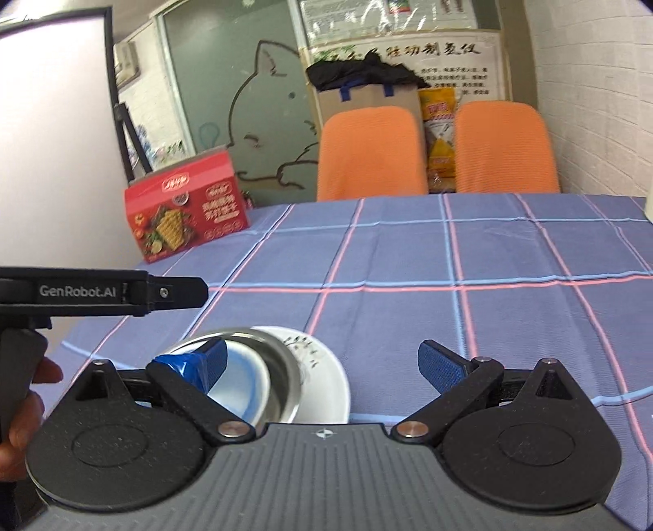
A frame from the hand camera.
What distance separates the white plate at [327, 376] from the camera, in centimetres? 19.8 cm
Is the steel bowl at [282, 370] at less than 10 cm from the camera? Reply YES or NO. NO
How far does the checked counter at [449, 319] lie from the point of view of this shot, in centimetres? 27.3 cm
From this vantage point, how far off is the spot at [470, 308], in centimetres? 27.7 cm
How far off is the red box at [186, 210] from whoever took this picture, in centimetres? 51.5 cm
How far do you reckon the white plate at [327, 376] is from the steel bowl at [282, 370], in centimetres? 3.4 cm
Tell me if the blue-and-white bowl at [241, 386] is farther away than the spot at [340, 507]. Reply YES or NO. YES
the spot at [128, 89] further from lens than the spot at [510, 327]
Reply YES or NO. YES
